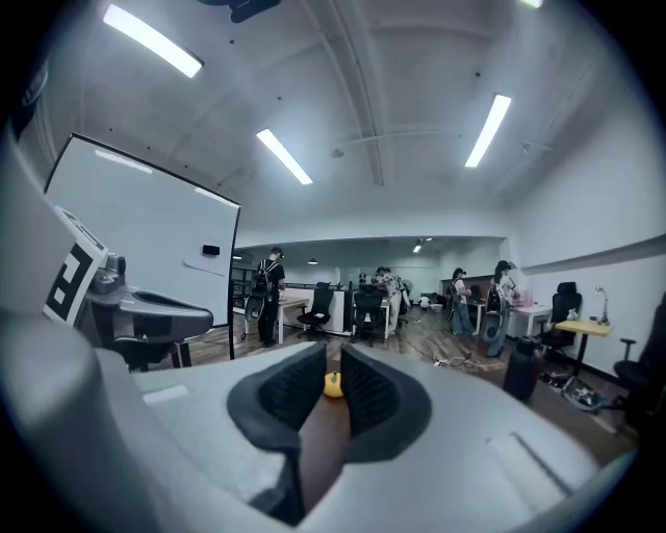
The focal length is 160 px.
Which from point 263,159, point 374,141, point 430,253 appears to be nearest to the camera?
point 374,141

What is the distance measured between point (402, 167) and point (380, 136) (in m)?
1.350

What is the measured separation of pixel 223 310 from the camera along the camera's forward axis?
0.913 m

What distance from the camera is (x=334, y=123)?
6.280 ft

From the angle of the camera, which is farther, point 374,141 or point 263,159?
point 263,159

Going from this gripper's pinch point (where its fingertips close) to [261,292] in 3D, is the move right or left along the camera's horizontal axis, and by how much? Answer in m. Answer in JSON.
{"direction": "left", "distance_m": 1.148}

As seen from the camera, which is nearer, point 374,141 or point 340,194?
point 374,141

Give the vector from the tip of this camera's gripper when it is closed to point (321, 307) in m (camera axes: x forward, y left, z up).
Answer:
(3.047, 0.287, -0.762)

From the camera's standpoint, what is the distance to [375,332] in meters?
3.400

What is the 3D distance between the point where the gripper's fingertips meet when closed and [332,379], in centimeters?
50.9

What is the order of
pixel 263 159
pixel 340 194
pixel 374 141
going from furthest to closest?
pixel 340 194
pixel 263 159
pixel 374 141

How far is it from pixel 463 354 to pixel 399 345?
1.150 meters

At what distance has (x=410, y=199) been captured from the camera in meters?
2.974

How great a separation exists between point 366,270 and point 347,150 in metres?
3.571

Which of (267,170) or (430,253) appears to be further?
(430,253)

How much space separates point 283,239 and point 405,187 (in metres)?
3.166

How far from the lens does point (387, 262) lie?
5499 millimetres

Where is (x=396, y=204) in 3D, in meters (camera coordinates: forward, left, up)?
(3.067, -1.303, 1.341)

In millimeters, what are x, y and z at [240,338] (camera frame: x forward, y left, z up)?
(2558, 1781, -1339)

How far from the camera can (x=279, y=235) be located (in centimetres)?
397.0

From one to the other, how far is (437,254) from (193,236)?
611.9 centimetres

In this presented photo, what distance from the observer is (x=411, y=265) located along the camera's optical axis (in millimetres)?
5234

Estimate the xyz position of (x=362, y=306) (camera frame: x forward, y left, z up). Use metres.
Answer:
(2.740, -0.488, -0.692)

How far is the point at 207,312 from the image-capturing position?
15.4 centimetres

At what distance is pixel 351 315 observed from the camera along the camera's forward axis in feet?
10.666

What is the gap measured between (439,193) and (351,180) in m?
1.960

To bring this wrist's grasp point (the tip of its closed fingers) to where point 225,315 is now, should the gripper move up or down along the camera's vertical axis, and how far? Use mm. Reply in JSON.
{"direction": "down", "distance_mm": 276}
